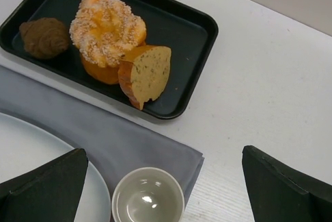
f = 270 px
> Which is farther away in this picture, the big round pastry seen at 105,30 or the black tray seen at 179,26?
black tray
> Which is farther away in this picture, the dark brown chunk seen at 44,36 or the bench seen at 282,87?
bench
> Which is farther away in this picture, the grey mat seen at 42,87 or the orange cup seen at 148,206?
grey mat
> Planning a pinch grasp: is the dark brown chunk seen at 44,36 narrower than the 0.03 metres finger gap? True or false?
false
